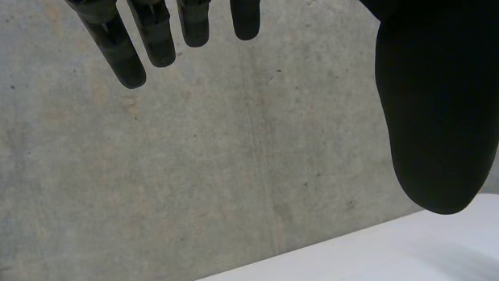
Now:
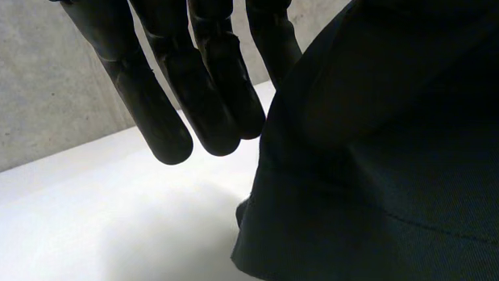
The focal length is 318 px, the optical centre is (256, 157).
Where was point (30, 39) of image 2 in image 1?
[234, 196]
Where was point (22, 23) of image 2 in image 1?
[233, 187]
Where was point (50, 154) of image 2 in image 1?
[230, 268]
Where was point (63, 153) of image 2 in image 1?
[238, 269]
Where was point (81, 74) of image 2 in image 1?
[258, 217]
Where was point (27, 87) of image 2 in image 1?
[227, 225]
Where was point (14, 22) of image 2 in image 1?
[229, 186]
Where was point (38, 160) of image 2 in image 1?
[222, 272]
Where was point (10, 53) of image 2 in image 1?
[222, 204]
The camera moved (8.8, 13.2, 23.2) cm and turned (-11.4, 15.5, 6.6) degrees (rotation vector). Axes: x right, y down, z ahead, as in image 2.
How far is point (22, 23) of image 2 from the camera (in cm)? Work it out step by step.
Same point in image 1: (233, 187)
Lens distortion: small
Without the rotation = (233, 187) rotated by (11.4, -15.5, -6.6) degrees = (143, 131)
Shift in x = 143 - 22 = 121 px
Pixels from centre = 143 - 256 = -113 px
Depth = (focal length × move right - pixels from centre × move ahead) / shift = (318 × 8.8 - (-113) × 23.2) / 121 = (2798.4 - (-2621.6)) / 121 = 5420 / 121 = 44.8 cm
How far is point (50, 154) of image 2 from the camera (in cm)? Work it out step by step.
Same point in image 1: (230, 268)
Lens distortion: small
Without the rotation = (230, 268) rotated by (11.4, -15.5, -6.6) degrees = (153, 212)
Shift in x = 153 - 50 = 103 px
Pixels from centre = 153 - 256 = -103 px
Depth = (focal length × move right - pixels from centre × move ahead) / shift = (318 × 8.8 - (-103) × 23.2) / 103 = (2798.4 - (-2389.6)) / 103 = 5188 / 103 = 50.4 cm
